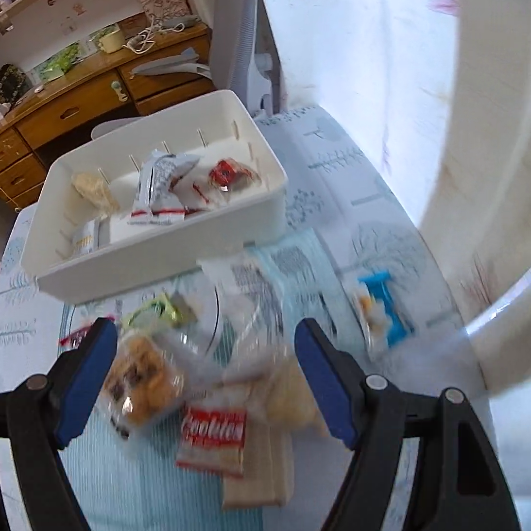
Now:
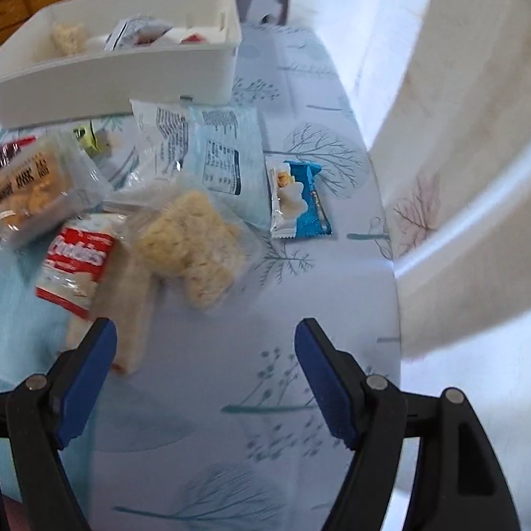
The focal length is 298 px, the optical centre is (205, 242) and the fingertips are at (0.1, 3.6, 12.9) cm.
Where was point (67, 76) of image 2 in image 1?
[127, 257]
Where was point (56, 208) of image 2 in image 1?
[177, 397]
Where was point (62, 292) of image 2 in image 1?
[210, 463]
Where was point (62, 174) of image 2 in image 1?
[172, 367]
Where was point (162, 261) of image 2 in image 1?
[297, 423]
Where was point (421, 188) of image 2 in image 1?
[480, 271]
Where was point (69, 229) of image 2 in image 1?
[197, 411]
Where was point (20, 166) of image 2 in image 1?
[123, 363]
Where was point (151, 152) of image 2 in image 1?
[245, 319]
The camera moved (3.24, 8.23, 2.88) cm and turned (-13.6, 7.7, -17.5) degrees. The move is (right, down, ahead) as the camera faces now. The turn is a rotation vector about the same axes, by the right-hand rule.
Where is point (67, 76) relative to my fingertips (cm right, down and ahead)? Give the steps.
Same point in image 1: (127, 257)
Lens distortion: too large to triangulate
Estimated depth ≈ 23.6 cm
Right of the camera ≈ -13.6 cm
Down from the camera ≈ -16.4 cm
From the fingertips = (right, down, depth) − fingertips = (-13.6, -16.4, 23.6) − (0.1, 3.6, 12.9) = (-13.7, -20.0, 10.7) cm
If I closed now, would that point be between the fingertips? no
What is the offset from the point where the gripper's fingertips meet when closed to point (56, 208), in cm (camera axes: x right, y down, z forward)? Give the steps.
Same point in image 1: (177, 397)
Lens distortion: too large to triangulate
Estimated depth ≈ 20.4 cm
Right of the camera ≈ -11.3 cm
Down from the camera ≈ -2.6 cm
From the fingertips = (right, down, depth) − fingertips = (-11.3, -2.6, 20.4) − (0.1, 3.6, 12.9) = (-11.4, -6.2, 7.5) cm
If I closed now, would that point be between the fingertips? no
